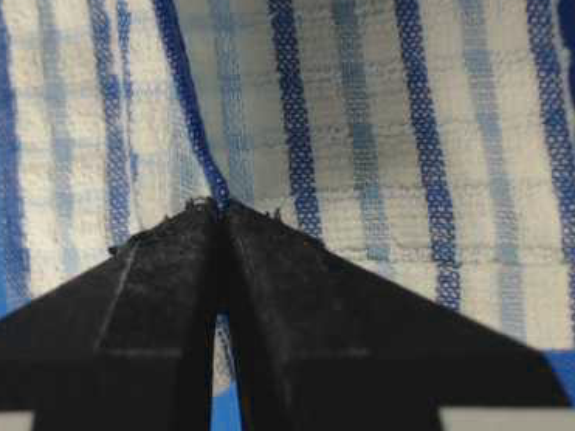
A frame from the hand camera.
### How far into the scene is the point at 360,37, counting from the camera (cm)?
That's 21.5 centimeters.

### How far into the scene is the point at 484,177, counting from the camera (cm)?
That's 21.2 centimeters.

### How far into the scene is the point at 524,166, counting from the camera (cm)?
That's 21.0 centimeters.

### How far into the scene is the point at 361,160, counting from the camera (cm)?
That's 21.8 centimeters.

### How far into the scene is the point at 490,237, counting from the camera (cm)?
That's 21.2 centimeters.

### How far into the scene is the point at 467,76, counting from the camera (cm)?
That's 21.2 centimeters.

